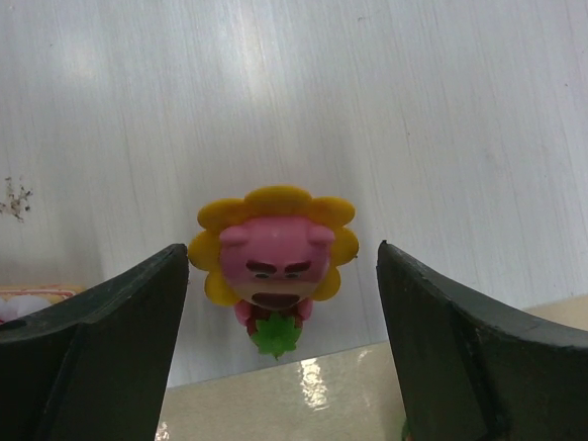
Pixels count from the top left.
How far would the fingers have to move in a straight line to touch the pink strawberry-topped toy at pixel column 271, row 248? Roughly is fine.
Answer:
About 2 cm straight-line.
